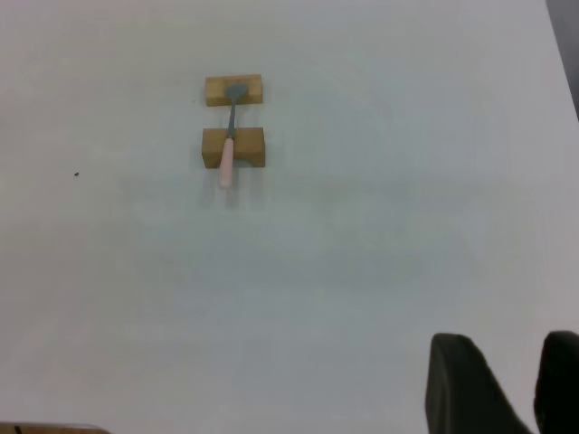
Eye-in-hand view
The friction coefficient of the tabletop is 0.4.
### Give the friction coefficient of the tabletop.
0.4

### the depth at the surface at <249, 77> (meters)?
0.623 metres

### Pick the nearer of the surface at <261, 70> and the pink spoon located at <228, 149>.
the pink spoon located at <228, 149>

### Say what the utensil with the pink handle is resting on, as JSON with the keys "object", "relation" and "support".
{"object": "pink-handled utensil", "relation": "on", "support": "two brown blocks"}

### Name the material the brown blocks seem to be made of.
Wood

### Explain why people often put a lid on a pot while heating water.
A lid traps heat and steam, so the water boils sooner.

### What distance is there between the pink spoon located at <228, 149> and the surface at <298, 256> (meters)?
0.125 metres

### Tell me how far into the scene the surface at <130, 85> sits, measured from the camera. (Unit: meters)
0.636 metres

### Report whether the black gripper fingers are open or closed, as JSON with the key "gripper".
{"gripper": "open"}

